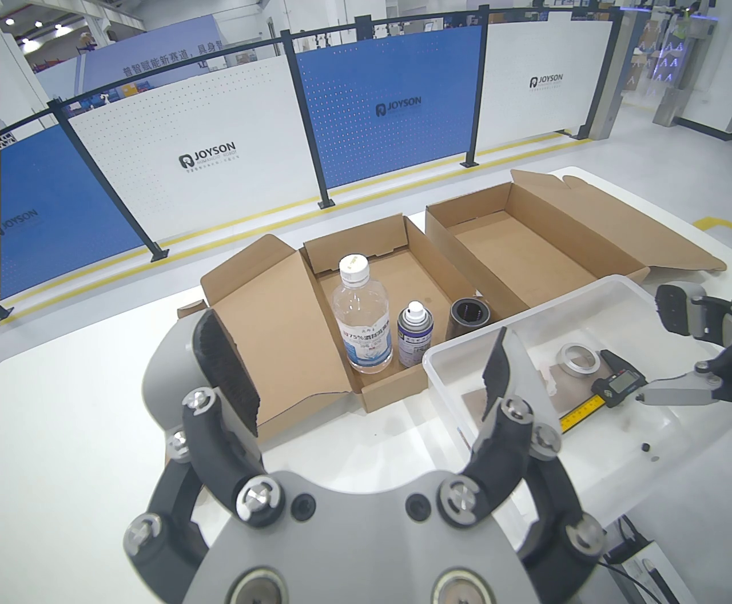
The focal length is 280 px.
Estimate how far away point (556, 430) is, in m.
0.08
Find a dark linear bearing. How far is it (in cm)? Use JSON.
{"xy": [467, 318], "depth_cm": 38.0}
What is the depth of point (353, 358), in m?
0.37
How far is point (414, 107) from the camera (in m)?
2.13
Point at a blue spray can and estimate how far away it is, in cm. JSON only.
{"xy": [416, 336], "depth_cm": 33.5}
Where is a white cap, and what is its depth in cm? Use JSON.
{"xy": [354, 269], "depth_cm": 27.4}
